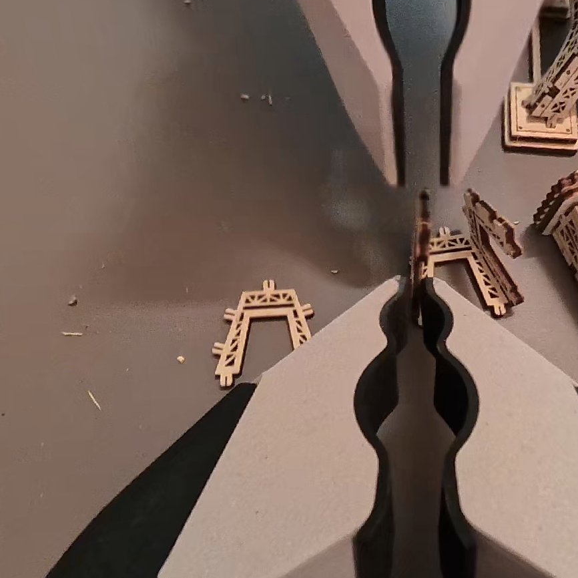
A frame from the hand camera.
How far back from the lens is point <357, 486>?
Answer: Point <357, 486> appears at a camera distance of 7.3 cm.
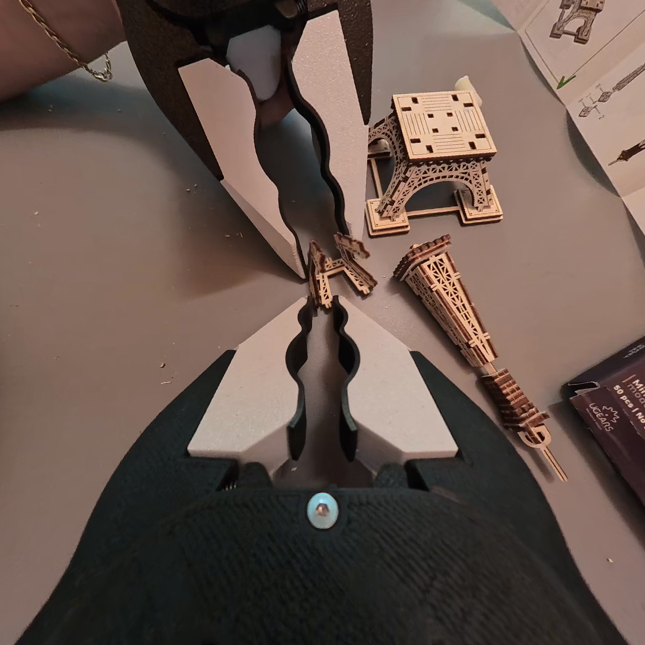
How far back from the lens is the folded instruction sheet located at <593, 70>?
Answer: The folded instruction sheet located at <593, 70> appears at a camera distance of 18.2 cm.
